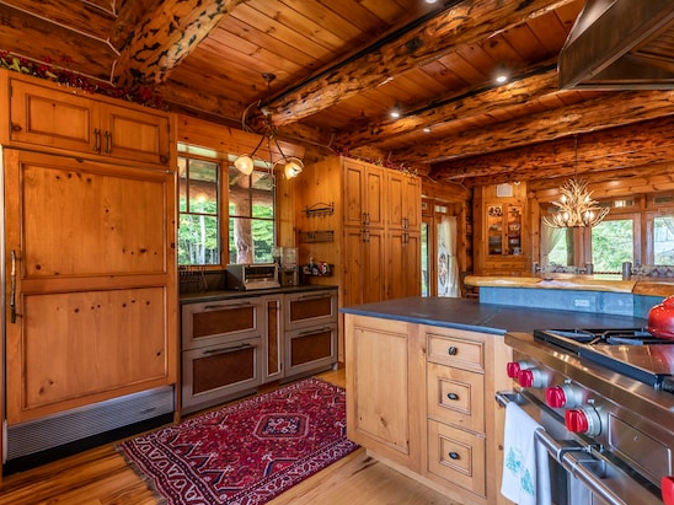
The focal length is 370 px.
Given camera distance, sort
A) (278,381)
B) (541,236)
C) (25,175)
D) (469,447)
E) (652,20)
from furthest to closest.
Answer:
1. (541,236)
2. (278,381)
3. (25,175)
4. (469,447)
5. (652,20)

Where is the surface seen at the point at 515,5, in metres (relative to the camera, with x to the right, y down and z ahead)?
(0.97, -1.34, 1.98)

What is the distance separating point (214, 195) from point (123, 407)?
2.05m

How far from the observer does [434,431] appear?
1775mm

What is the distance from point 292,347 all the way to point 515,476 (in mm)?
2552

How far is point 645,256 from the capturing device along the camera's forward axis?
6.14m

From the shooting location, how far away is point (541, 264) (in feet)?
22.8

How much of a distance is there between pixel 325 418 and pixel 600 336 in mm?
2045

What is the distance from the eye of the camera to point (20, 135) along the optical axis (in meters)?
2.08

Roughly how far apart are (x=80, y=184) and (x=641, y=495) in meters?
2.81

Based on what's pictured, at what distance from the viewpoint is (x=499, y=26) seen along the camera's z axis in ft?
7.02

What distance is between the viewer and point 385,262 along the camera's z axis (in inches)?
176

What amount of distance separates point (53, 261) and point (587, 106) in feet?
16.1

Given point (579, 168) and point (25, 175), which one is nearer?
point (25, 175)

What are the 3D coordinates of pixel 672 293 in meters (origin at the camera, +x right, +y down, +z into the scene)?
(1.43, 0.17, 1.54)

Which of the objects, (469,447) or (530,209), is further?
(530,209)

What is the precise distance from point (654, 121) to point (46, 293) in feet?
20.9

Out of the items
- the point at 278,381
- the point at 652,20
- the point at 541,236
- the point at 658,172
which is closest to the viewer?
the point at 652,20

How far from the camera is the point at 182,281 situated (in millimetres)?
3378

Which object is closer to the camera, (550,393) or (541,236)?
(550,393)

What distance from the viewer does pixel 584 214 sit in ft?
16.6

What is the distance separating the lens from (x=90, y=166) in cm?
231

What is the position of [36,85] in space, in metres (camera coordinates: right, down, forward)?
(-1.69, -0.94, 2.12)
